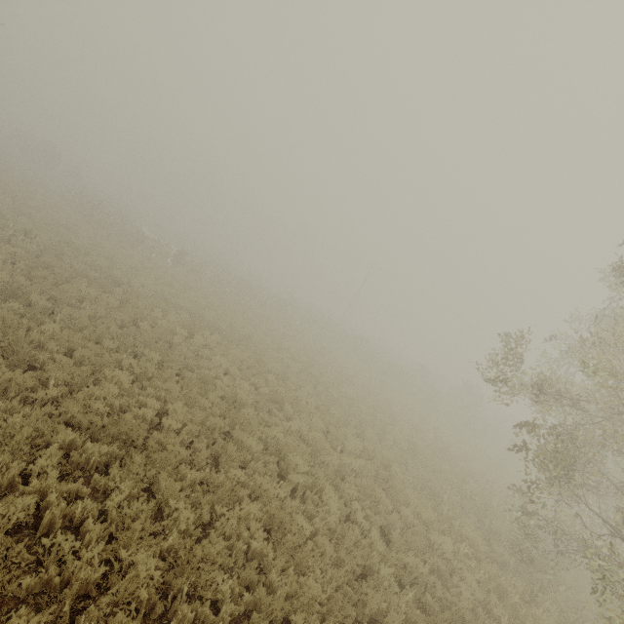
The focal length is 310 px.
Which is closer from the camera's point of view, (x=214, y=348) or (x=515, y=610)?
(x=515, y=610)

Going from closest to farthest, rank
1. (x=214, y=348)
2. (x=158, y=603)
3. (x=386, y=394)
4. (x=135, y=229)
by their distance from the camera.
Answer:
(x=158, y=603)
(x=214, y=348)
(x=386, y=394)
(x=135, y=229)

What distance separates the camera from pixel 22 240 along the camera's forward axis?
1342cm

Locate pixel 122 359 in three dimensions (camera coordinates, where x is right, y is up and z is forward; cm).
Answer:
(-571, -142, 939)

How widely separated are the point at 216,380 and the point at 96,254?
1181cm

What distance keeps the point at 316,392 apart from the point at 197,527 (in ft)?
30.9

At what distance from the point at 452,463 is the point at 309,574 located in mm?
11775

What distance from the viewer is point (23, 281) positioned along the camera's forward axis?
9.98m

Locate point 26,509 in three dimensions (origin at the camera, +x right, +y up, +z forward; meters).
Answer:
(-3.97, -2.75, 4.34)

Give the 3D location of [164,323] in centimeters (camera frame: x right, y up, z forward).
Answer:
(-608, -46, 1284)

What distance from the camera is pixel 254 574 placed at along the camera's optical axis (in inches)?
204

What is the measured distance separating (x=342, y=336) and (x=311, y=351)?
9.25 meters

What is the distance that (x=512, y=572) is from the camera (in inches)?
335

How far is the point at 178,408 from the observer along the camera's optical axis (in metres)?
7.96

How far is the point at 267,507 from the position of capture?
628 centimetres

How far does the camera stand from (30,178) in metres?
28.5

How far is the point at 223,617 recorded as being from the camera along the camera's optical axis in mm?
4551

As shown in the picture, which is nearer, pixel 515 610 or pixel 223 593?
pixel 223 593

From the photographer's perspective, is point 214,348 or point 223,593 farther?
point 214,348

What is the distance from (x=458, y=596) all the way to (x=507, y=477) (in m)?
14.0

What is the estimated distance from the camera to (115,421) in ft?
23.2

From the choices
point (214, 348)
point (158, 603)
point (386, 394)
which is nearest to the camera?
point (158, 603)
